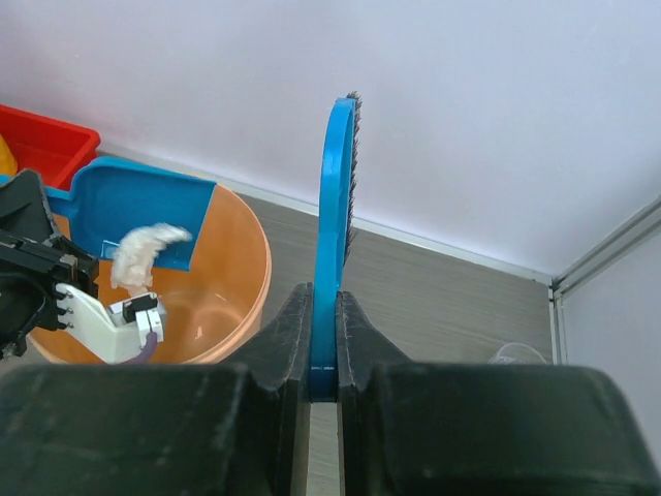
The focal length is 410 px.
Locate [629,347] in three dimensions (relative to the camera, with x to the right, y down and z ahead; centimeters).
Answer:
(43.0, 14.5, 57.8)

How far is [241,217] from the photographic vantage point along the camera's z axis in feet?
1.523

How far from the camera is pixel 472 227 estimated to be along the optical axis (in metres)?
0.739

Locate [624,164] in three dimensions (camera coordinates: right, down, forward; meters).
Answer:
(0.413, -0.117, 0.565)

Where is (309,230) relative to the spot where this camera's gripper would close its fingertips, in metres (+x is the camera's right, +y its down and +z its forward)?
(-0.039, -0.049, 0.594)

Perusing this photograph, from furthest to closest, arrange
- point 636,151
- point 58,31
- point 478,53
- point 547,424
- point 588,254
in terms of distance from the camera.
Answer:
1. point 588,254
2. point 58,31
3. point 636,151
4. point 478,53
5. point 547,424

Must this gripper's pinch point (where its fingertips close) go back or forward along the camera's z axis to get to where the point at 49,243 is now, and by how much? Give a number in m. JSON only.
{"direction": "forward", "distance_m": 0.147}

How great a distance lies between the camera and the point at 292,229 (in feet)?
2.426

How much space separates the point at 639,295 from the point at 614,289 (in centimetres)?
5.3

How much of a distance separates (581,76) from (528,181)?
0.176m

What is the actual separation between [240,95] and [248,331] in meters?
0.408

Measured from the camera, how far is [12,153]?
72.4cm

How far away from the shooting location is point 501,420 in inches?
1.24

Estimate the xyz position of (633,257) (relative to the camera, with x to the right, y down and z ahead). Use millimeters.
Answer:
(470, 16, 623)

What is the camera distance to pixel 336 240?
13.4cm

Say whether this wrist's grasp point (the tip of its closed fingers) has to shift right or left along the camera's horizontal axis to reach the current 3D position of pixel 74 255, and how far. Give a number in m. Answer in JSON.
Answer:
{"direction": "left", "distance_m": 0.190}

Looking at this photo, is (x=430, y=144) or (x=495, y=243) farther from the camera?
(x=495, y=243)

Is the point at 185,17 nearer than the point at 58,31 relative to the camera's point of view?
Yes

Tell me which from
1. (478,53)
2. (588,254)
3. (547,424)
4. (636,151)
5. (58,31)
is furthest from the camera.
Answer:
(588,254)

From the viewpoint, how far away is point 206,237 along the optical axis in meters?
0.524

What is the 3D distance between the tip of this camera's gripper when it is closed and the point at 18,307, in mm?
235

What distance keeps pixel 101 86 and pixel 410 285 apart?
638 mm

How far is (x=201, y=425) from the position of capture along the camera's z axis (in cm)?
3.5

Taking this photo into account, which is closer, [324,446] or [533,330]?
[324,446]

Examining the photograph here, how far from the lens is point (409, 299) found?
70.1 cm

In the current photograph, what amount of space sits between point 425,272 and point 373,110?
0.305 meters

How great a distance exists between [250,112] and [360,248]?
0.993ft
